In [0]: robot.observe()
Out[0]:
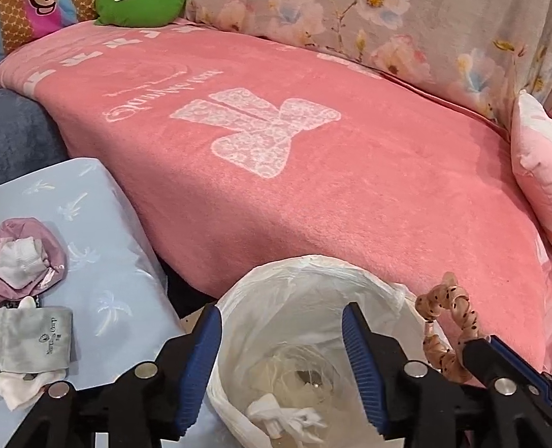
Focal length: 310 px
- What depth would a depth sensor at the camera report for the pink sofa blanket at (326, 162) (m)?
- 0.448 m
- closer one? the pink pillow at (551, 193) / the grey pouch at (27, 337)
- The grey pouch
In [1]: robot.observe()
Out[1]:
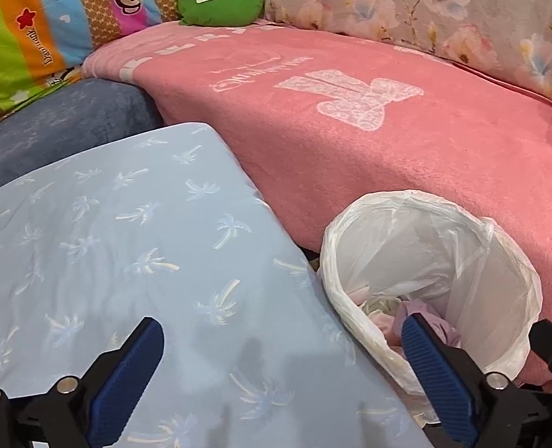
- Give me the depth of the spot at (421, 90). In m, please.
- 0.560 m
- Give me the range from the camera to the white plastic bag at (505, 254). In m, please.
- 0.303 m
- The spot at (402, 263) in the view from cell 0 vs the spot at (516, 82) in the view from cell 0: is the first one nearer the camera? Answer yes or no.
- Yes
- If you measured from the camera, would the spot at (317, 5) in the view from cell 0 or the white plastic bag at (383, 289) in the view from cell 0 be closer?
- The white plastic bag at (383, 289) in the view from cell 0
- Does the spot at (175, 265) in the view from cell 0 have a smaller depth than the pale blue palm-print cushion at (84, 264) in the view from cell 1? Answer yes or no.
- No
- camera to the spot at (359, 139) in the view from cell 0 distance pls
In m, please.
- 0.510 m
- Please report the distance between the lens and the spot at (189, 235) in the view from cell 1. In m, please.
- 0.336 m
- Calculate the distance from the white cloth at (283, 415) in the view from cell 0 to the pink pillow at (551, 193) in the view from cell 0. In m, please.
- 0.598 m
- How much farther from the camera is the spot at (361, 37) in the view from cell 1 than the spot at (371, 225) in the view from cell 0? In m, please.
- 0.550 m
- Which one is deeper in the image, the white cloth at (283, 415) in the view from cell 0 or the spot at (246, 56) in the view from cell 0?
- The spot at (246, 56) in the view from cell 0
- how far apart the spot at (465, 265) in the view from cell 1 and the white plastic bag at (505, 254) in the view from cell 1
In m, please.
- 0.067 m
